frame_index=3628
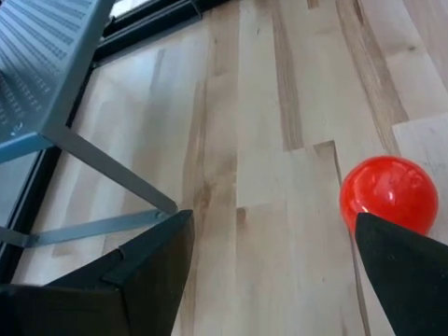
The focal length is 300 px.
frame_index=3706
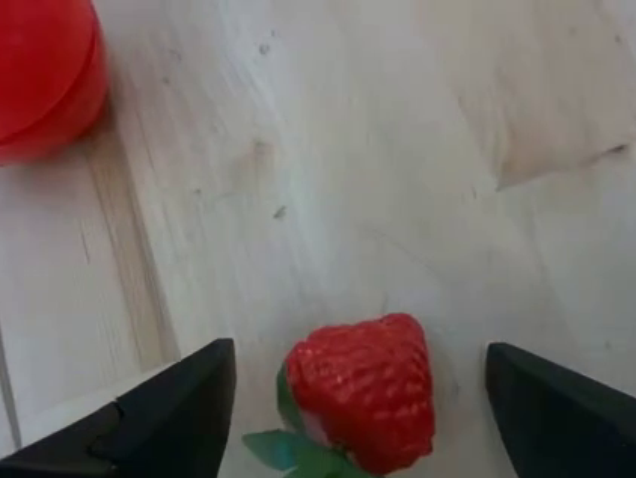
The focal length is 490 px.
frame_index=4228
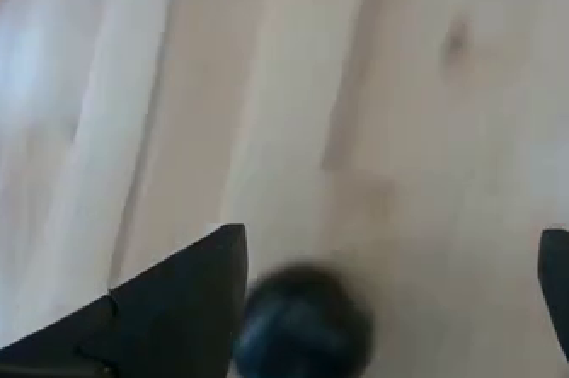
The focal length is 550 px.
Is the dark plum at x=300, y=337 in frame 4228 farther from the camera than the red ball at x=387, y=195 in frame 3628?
yes
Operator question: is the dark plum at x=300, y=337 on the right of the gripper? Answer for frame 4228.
no
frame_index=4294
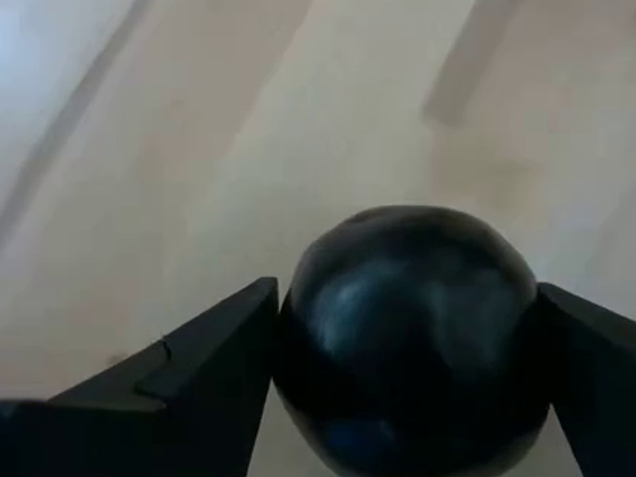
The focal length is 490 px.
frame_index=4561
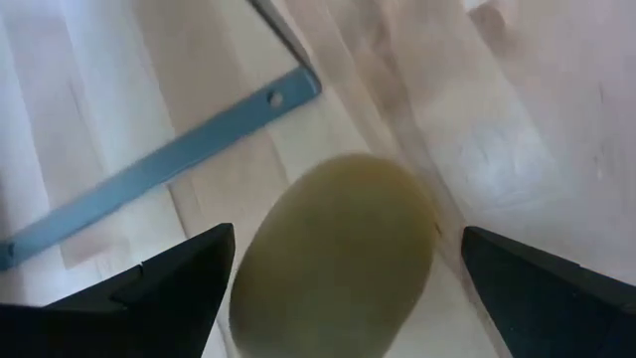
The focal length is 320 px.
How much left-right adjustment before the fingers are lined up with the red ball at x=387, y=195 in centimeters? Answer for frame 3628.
right 6.6 cm
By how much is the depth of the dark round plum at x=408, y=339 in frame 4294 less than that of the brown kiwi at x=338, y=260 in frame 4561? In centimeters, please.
2.5 cm
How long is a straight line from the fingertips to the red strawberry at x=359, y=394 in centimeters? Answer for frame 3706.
2.4 cm
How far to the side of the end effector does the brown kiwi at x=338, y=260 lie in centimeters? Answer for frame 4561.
left 0.4 cm
